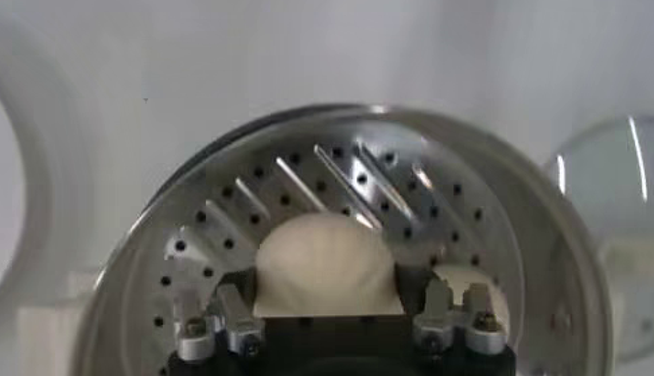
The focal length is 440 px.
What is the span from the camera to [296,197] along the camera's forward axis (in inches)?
11.28

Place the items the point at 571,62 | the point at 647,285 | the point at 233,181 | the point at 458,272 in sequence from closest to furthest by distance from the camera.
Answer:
the point at 233,181, the point at 458,272, the point at 571,62, the point at 647,285

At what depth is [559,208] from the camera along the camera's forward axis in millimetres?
250

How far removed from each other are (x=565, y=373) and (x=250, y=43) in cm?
35.5

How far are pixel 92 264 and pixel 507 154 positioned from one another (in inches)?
14.77

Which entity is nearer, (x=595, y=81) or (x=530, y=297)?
(x=530, y=297)

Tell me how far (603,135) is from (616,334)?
0.247 metres

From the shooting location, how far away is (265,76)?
410 mm

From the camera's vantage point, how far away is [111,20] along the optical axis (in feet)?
1.233

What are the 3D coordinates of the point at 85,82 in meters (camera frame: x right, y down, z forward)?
(-0.213, -0.092, 0.382)

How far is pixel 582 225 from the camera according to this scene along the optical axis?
25.3 cm

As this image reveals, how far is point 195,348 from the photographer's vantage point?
0.145m

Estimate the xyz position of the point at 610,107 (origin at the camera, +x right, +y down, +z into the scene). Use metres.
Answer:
(0.309, -0.088, 0.486)

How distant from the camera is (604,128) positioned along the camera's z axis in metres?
0.490

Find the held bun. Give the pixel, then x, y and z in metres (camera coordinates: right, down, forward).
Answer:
(326, 266), at (-0.001, 0.040, 0.227)

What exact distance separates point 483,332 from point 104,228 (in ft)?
1.201

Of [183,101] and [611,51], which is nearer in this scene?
[183,101]

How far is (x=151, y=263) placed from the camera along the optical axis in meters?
0.271
